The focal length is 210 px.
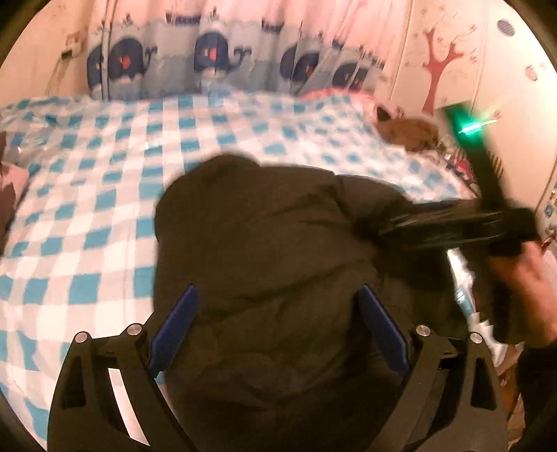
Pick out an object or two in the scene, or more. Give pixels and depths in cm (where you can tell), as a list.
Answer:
- dark jacket [279, 250]
- checked bed cover [104, 195]: 35.9 cm

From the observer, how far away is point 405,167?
0.764m

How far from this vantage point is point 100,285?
0.710ft

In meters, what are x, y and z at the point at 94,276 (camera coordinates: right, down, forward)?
(-0.262, 0.072, 0.223)

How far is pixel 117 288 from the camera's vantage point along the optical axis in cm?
22.4

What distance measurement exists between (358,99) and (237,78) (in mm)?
698

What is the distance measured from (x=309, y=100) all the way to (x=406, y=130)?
1.842 ft

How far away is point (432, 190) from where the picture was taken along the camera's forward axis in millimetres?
596

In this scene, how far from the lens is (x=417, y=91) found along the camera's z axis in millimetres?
1041

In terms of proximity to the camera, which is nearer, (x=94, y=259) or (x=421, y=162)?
(x=94, y=259)

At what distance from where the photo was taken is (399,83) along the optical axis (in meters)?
1.140

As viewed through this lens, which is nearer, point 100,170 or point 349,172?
point 100,170

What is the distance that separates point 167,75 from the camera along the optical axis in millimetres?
690

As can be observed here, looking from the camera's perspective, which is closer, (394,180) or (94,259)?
(94,259)

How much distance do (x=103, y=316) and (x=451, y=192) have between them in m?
0.917

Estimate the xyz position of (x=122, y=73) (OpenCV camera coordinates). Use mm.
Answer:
(-668, -671, 568)

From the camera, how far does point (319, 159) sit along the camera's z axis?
65.7 cm

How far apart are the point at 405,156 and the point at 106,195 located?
110.1cm
